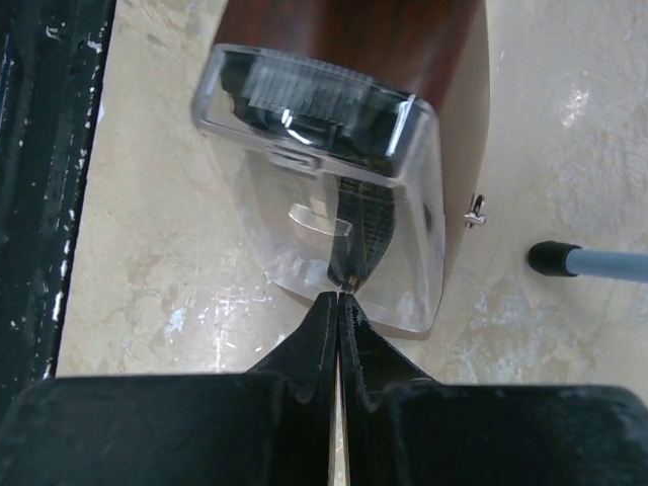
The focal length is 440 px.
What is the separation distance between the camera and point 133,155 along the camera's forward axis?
284 millimetres

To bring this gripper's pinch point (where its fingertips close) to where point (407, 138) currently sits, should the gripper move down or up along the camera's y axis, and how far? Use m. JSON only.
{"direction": "up", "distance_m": 0.044}

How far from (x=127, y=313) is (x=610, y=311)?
0.286 metres

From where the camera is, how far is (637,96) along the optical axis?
9.87 inches

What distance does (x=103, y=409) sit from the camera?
0.033 meters

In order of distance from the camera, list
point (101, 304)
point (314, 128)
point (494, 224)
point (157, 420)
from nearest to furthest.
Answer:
point (157, 420), point (314, 128), point (494, 224), point (101, 304)

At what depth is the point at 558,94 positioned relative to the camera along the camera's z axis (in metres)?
0.256

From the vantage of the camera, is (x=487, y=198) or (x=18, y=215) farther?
(x=18, y=215)

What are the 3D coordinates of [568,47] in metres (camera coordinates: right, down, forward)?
(0.148, -0.118, 0.258)

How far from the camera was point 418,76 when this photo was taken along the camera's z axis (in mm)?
65

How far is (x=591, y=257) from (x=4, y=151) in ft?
1.157

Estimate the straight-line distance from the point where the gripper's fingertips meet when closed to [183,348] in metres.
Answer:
0.154

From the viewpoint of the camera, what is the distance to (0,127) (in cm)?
29.1

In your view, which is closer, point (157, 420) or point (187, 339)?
point (157, 420)

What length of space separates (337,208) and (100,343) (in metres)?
0.246

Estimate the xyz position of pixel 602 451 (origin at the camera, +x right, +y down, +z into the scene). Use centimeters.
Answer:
(2.0, 1.5, 3.0)

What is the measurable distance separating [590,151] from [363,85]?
242 mm

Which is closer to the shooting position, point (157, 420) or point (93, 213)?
point (157, 420)

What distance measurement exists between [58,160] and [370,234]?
0.885 ft

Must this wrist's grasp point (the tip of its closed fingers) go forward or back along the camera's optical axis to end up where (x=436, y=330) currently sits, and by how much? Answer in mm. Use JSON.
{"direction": "forward", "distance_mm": 104}

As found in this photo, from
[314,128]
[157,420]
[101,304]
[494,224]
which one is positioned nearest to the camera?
[157,420]

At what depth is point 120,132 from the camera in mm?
287

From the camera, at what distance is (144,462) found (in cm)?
3.1

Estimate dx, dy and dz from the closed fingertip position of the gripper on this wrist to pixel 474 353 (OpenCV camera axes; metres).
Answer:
(0.082, 0.036, 0.101)

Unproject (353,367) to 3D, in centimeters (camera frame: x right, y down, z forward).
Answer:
(0.6, 2.4, 8.4)

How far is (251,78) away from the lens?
0.219 feet
